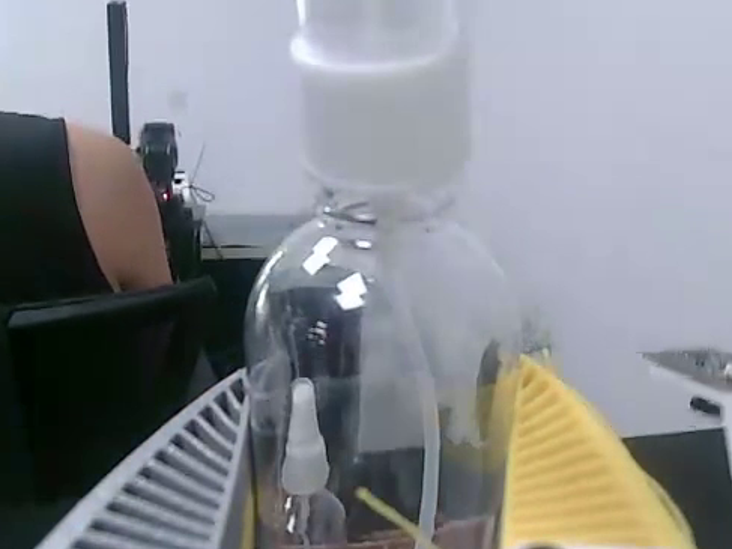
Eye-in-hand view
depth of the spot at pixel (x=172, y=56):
195 cm.
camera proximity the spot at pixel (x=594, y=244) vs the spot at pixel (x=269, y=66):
The spot at pixel (x=594, y=244).
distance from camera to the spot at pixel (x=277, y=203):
200 cm.
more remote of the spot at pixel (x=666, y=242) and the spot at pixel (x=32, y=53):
The spot at pixel (x=32, y=53).
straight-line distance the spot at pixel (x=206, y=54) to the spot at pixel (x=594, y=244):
128 cm.
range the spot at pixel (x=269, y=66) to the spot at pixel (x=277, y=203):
39 cm.
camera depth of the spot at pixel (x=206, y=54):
195 cm.
